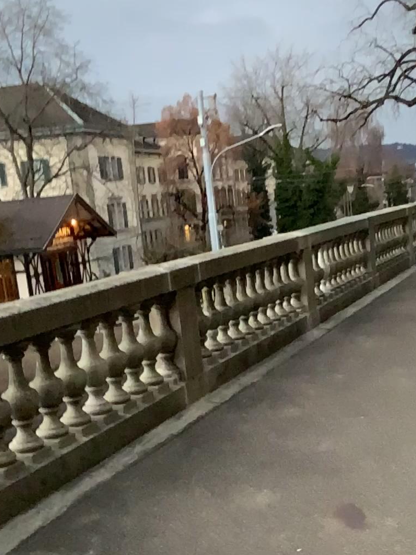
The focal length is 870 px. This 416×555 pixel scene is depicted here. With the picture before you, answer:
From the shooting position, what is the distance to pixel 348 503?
4030mm

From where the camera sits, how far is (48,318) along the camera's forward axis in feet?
16.6

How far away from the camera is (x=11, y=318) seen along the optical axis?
15.9 ft

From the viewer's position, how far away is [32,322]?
16.3 ft

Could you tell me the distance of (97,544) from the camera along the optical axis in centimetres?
406
